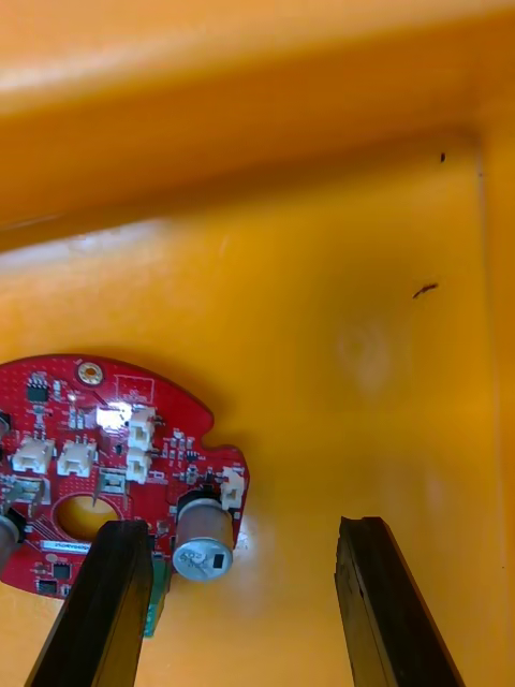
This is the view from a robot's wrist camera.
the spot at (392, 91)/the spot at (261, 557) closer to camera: the spot at (392, 91)
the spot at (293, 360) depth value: 13 centimeters
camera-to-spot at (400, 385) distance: 13 centimeters
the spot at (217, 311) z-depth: 12 centimeters
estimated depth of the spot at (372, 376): 13 centimeters
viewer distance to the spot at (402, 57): 11 centimeters
